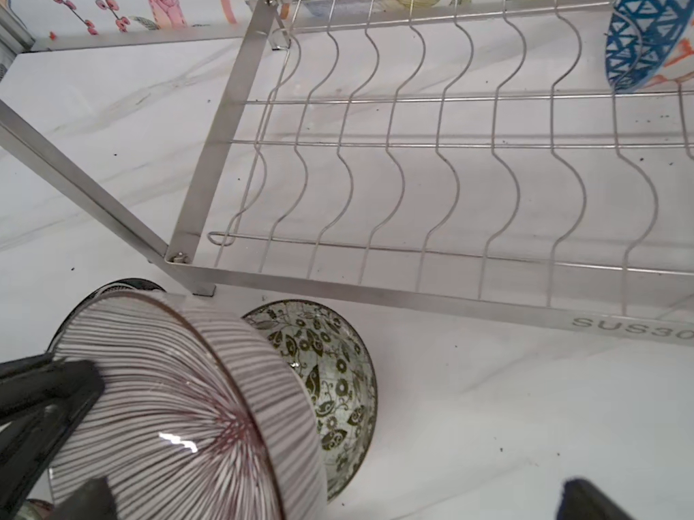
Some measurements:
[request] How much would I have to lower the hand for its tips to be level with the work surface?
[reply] 0.215 meters
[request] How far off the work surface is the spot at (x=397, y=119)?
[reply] 0.000 meters
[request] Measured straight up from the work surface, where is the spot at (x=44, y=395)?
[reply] 0.191 meters
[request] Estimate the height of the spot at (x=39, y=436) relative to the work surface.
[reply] 0.184 meters
